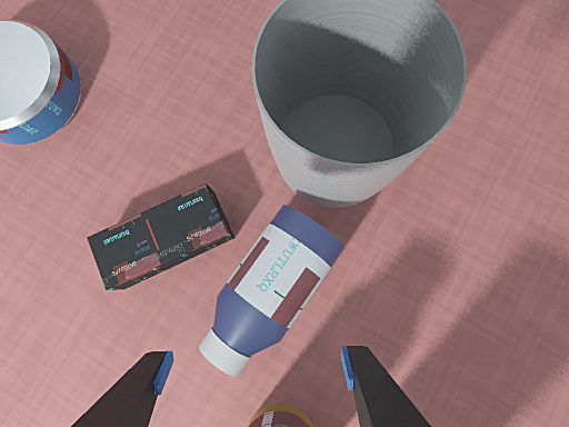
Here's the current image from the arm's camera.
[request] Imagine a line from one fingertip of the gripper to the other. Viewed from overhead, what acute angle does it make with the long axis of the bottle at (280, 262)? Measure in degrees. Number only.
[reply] 53
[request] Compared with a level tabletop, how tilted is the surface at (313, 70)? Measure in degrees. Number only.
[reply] 87
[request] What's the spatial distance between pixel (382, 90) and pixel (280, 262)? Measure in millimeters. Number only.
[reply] 137
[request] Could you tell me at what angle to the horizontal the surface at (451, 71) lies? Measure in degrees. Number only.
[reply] 90
